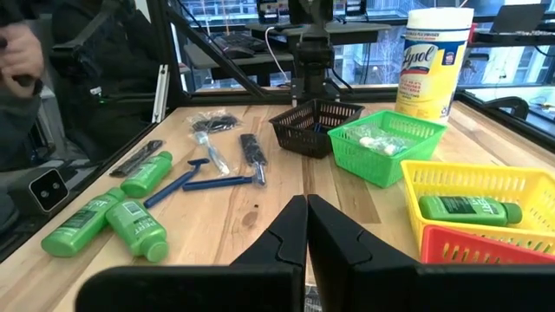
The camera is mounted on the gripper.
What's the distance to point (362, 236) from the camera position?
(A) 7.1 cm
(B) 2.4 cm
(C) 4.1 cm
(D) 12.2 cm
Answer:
A
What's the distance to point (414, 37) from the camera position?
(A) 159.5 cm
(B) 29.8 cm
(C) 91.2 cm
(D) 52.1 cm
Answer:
D
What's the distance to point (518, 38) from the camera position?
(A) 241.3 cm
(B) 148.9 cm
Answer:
A
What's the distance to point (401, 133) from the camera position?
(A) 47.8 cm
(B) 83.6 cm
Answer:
A
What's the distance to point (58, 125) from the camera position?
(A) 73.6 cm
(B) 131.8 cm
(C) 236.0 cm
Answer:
B
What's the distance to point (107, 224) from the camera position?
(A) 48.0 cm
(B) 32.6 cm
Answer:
B
